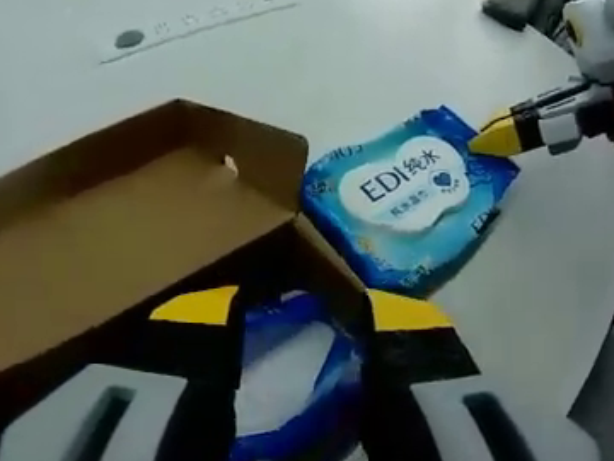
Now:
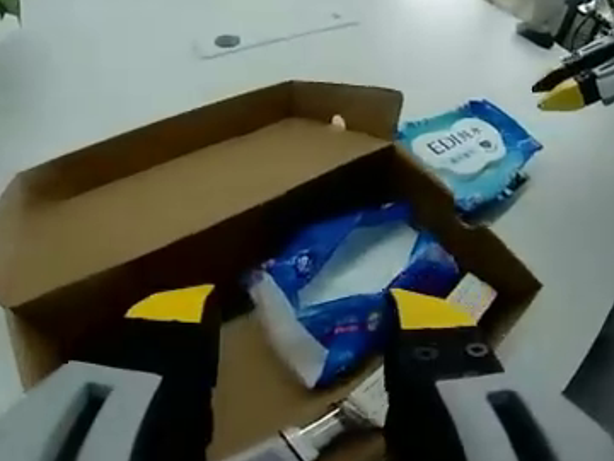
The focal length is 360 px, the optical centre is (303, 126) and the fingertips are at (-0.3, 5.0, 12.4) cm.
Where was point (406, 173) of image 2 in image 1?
[312, 259]
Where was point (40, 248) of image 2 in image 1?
out of view
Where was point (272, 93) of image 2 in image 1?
[158, 116]
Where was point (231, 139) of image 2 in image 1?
[119, 177]
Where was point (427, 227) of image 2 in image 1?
[345, 326]
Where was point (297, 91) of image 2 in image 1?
[187, 114]
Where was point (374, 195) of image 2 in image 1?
[275, 278]
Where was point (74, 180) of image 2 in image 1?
out of view
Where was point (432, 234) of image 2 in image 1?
[351, 338]
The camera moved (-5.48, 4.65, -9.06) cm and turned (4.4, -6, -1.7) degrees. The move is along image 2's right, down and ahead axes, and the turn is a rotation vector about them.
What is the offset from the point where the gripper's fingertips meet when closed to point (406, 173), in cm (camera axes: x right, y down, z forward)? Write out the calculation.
In image 1: (312, 259)
Lens distortion: small
Corrected for the turn = (312, 259) rotated by (-4.4, 6, 1.7) degrees = (346, 293)
Parallax in y = 293 − 173 = 120 px
Pixels from centre = 293 − 126 = 167 px
Depth = (focal length × move down − pixels from centre × move ahead) / parallax = (360 × 4.65 − 167 × (-9.06)) / 120 = (1674 − (-1513.02)) / 120 = 3187.02 / 120 = 26.6 cm
Right of the camera ≈ 7.8 cm
Down from the camera ≈ 3.6 cm
Offset = (right, down, depth) − fingertips = (7.8, 3.6, 26.6) − (-0.3, 5.0, 12.4) = (8.1, -1.4, 14.2) cm
Would closing now pinch that exact spot? no
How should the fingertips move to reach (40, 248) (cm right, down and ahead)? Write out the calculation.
In image 1: out of view, so can't triangulate
Depth by eye ≈ 19.7 cm
Right of the camera ≈ -19.0 cm
Down from the camera ≈ 8.8 cm
Offset = (right, down, depth) − fingertips = (-19.0, 8.8, 19.7) − (-0.3, 5.0, 12.4) = (-18.7, 3.8, 7.3) cm
Would closing now pinch that exact spot? no
